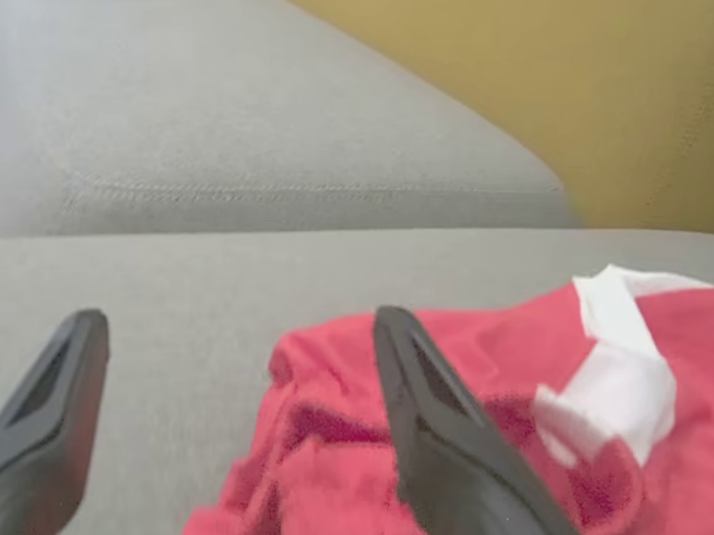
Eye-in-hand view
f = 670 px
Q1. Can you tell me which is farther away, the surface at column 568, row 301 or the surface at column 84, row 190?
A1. the surface at column 84, row 190

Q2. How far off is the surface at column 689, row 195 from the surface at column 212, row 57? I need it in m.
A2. 0.515 metres

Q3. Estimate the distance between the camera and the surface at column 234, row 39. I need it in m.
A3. 0.802 metres

